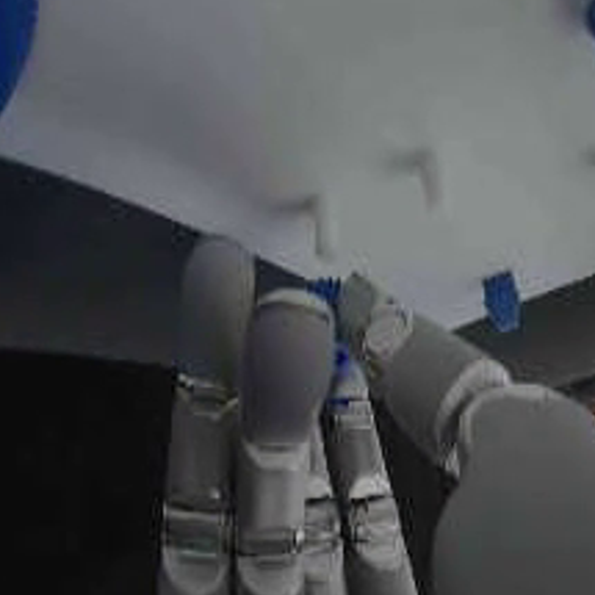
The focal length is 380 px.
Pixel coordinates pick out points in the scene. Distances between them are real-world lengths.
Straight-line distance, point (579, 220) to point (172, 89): 16.7 cm.
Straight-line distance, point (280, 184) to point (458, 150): 6.0 cm.
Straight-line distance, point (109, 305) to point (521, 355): 37.7 cm.
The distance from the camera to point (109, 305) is 19.4 cm.
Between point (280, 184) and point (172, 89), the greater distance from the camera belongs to point (280, 184).
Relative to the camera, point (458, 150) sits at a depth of 12.0 cm.
